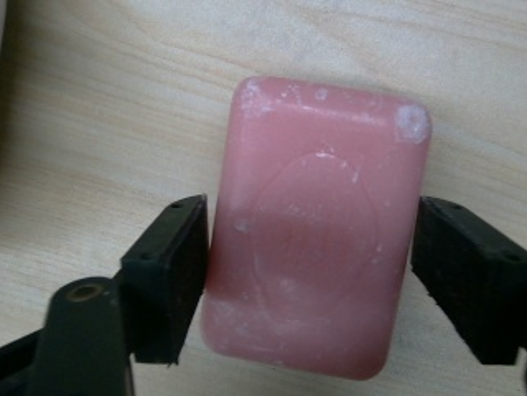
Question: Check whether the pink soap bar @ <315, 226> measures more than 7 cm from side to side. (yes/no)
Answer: No

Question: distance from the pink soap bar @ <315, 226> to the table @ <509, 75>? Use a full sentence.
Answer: The pink soap bar @ <315, 226> and the table @ <509, 75> sit about 8.6 cm from each other.

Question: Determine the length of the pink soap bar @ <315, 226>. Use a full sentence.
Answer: In the real world, the longest dimension of the pink soap bar @ <315, 226> is about 6.7 cm.

